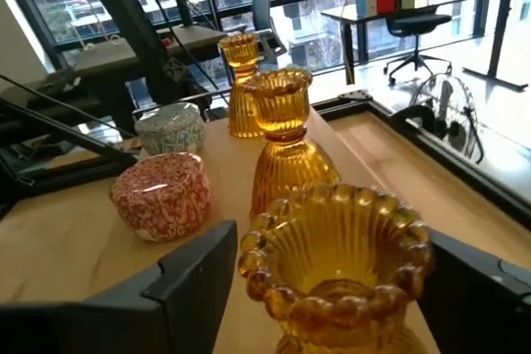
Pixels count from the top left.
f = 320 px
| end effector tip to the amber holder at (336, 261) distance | 0.01 meters |
